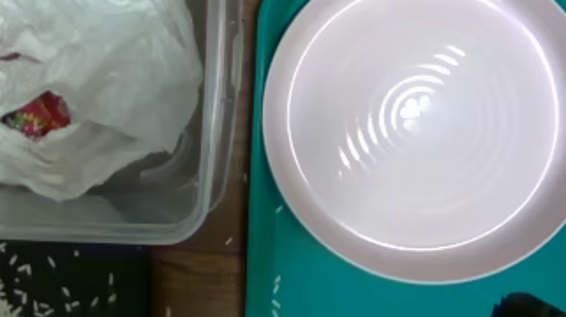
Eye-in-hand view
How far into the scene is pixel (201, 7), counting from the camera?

323 millimeters

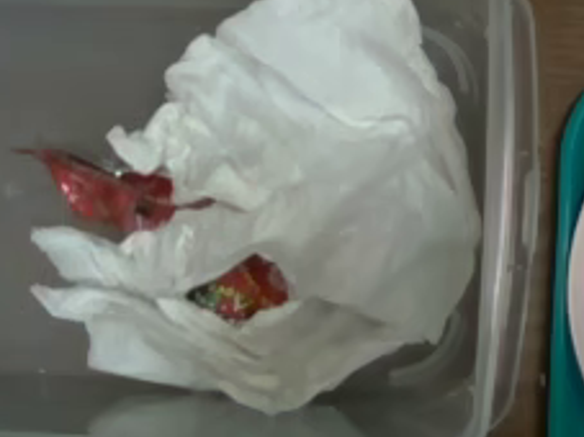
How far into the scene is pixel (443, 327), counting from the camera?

329 millimeters

